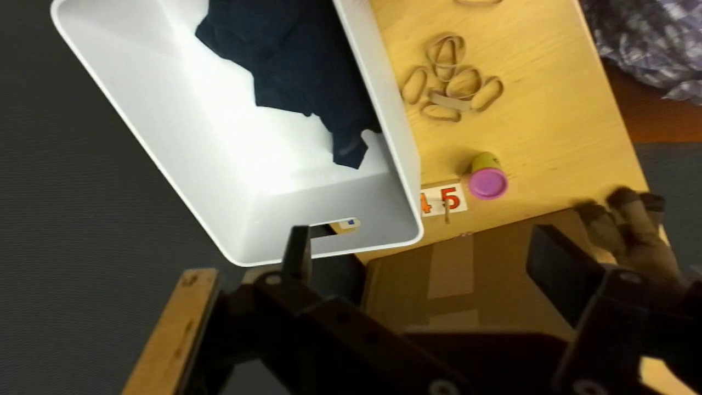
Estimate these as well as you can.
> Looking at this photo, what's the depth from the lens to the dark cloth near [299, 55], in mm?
About 438 millimeters
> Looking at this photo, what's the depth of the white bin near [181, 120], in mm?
About 530 millimeters
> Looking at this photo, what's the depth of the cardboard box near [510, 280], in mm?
About 539 millimeters
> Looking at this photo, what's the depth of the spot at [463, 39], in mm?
About 476 millimeters
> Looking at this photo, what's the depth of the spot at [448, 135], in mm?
About 552 millimeters
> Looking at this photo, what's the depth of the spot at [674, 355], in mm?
About 116 millimeters
